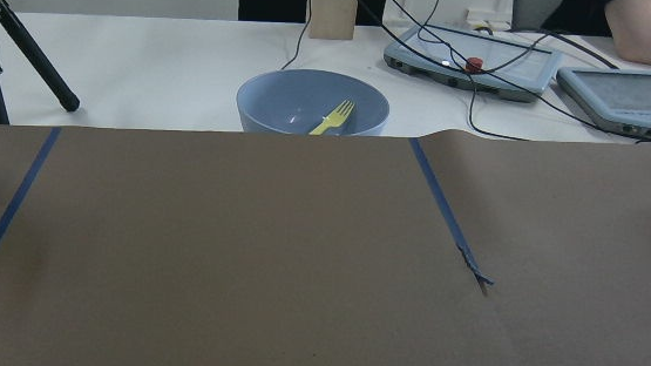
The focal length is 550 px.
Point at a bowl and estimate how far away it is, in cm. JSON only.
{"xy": [279, 101], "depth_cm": 75.5}
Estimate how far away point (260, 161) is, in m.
0.567
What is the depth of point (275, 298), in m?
0.420
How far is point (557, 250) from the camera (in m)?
0.482
